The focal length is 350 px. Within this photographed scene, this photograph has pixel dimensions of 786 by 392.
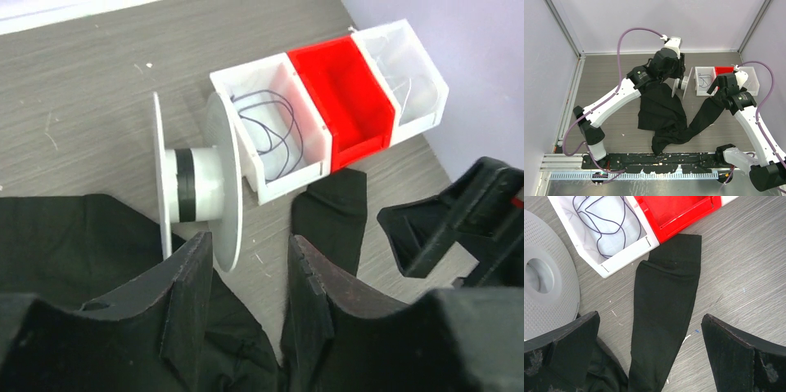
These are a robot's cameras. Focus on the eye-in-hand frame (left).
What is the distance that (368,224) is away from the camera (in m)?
0.558

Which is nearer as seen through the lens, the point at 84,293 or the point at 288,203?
the point at 84,293

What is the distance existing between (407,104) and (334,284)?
600 millimetres

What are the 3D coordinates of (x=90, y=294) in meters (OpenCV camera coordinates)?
(-0.199, 0.114, 0.403)

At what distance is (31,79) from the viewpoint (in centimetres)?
47.4

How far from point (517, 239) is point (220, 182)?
0.819 feet

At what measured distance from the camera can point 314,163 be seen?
510 mm

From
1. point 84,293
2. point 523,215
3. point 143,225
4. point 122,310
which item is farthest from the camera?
point 143,225

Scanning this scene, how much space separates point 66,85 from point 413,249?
48.3 cm

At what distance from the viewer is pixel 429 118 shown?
23.49 inches

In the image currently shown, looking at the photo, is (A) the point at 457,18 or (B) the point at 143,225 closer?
(B) the point at 143,225

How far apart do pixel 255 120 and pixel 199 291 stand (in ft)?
1.508

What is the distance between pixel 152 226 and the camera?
1.500 feet

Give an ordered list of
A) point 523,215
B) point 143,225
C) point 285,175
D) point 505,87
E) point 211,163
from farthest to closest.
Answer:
point 505,87, point 285,175, point 143,225, point 211,163, point 523,215

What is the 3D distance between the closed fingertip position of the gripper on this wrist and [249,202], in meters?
0.364

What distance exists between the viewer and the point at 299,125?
531mm

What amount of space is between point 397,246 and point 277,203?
0.836ft

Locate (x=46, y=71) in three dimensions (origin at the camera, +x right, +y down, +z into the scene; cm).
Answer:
(-29.9, -17.3, 48.3)

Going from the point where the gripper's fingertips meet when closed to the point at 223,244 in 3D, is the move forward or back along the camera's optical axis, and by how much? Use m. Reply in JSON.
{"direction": "forward", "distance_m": 0.227}

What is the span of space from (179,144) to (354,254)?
0.305 meters

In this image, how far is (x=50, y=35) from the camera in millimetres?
499

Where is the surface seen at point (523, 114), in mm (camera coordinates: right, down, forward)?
(383, -119, 523)

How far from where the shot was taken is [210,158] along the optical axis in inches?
14.53

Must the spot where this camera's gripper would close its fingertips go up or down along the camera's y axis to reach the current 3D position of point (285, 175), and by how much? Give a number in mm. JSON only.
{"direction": "up", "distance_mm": 46}

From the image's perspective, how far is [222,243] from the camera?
0.381m

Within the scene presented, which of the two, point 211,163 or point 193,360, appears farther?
point 211,163

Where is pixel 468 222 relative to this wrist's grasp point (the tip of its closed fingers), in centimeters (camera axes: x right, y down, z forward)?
(14.3, -0.1, 8.8)
